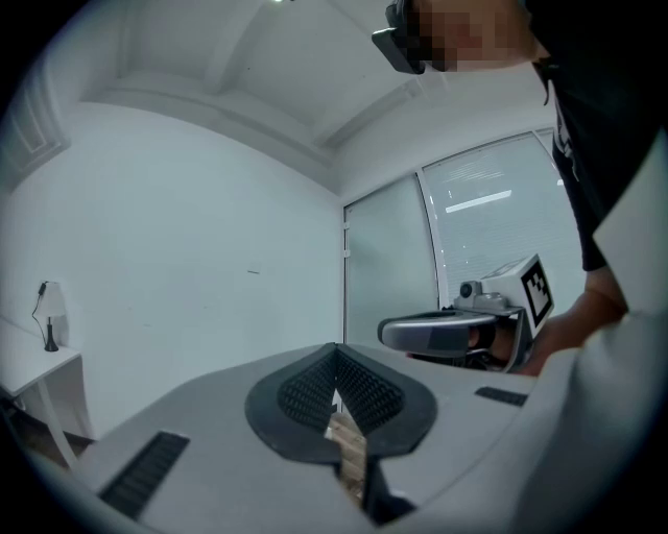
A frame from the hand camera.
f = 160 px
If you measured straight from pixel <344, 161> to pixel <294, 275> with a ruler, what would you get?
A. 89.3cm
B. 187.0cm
B.
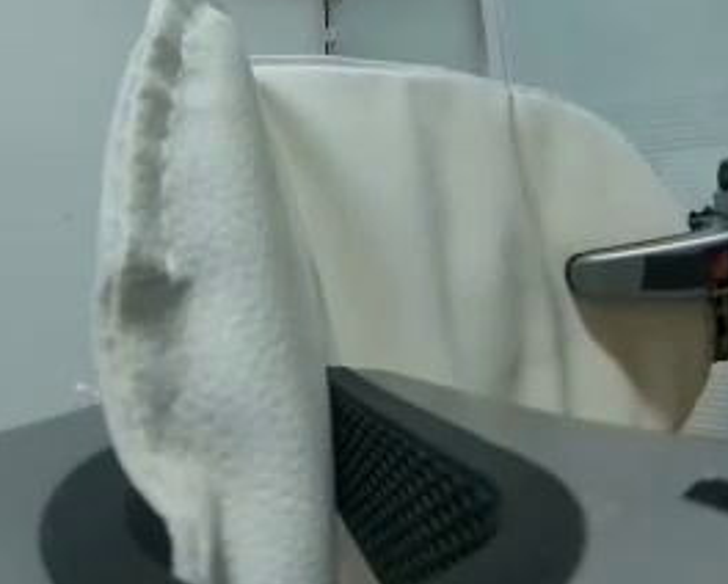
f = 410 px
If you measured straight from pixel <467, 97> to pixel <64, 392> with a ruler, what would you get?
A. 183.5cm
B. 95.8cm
A.
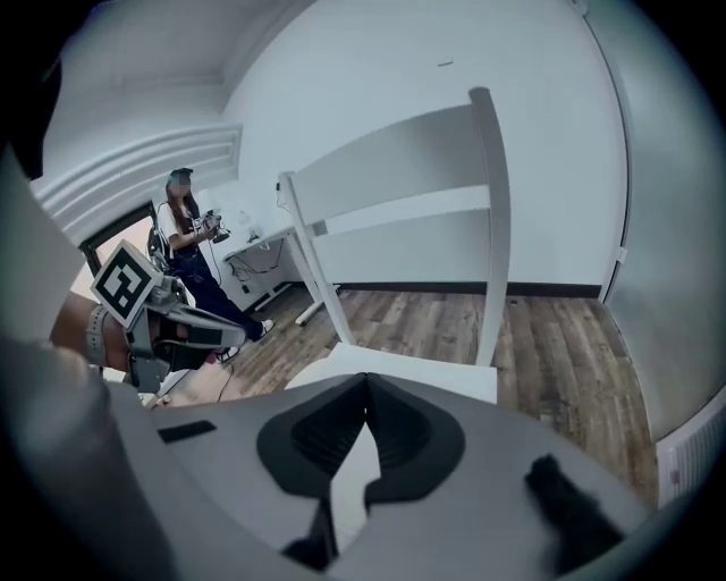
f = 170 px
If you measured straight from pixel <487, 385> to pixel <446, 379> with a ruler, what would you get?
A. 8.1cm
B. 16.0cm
A.
